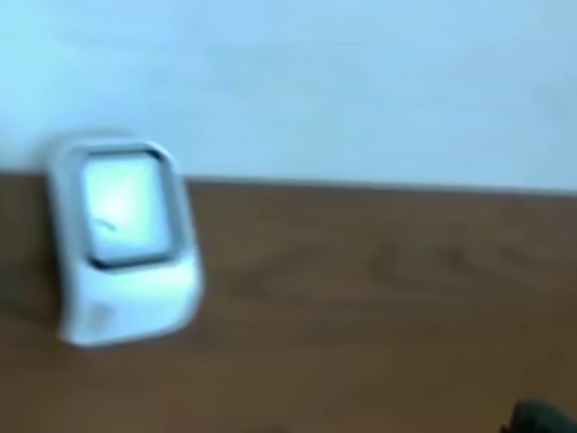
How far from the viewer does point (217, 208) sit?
0.61 metres

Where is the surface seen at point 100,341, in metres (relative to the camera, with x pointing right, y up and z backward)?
(-0.131, -0.086, -0.491)

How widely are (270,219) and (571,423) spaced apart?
0.54 meters

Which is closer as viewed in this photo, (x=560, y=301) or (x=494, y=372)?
(x=494, y=372)

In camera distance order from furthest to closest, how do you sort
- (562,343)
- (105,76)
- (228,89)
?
(562,343), (228,89), (105,76)

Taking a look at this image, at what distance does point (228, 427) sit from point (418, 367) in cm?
18.0

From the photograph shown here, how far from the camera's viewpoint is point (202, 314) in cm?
54.1

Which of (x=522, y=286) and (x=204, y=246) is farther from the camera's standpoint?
(x=522, y=286)

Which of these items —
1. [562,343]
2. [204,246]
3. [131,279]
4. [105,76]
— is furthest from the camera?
[562,343]

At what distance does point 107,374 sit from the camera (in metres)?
0.48

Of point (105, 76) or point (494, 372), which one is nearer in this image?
point (105, 76)

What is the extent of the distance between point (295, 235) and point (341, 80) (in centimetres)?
14.2

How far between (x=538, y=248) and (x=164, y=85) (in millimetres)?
440

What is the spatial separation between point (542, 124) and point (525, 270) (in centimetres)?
14.4

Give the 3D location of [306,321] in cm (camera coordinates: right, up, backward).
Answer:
(1.2, -8.3, -57.8)

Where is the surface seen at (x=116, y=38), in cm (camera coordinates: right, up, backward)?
(-11.5, 11.8, -46.4)

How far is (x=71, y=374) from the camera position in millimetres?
472

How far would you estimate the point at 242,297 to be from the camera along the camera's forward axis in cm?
56.6

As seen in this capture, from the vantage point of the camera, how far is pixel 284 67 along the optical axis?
53.3 centimetres

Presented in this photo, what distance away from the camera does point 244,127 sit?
0.58 m

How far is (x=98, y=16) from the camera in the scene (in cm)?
44.5

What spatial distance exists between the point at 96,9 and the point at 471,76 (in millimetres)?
320

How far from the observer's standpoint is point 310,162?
2.129 feet
